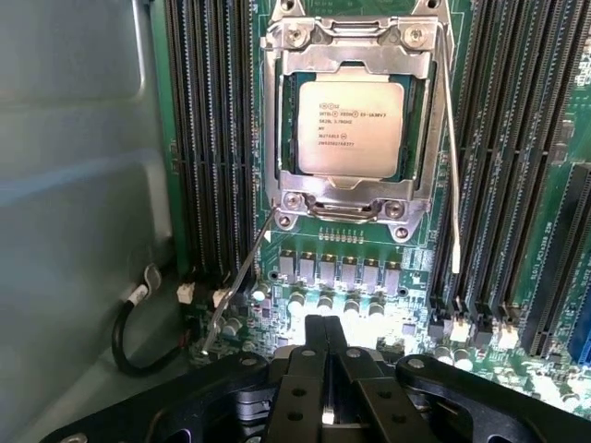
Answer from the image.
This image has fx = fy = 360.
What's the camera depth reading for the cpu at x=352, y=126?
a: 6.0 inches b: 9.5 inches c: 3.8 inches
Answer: a
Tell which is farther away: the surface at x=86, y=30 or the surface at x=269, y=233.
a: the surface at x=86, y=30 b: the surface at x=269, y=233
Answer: b
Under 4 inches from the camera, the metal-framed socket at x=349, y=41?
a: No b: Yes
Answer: a
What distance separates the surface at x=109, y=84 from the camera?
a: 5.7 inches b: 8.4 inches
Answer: a
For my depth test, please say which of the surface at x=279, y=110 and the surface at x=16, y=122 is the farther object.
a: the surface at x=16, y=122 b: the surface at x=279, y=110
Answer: b
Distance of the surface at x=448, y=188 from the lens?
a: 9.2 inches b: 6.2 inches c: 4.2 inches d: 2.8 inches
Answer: b
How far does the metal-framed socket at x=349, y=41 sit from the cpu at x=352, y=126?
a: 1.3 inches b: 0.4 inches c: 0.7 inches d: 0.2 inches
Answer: a
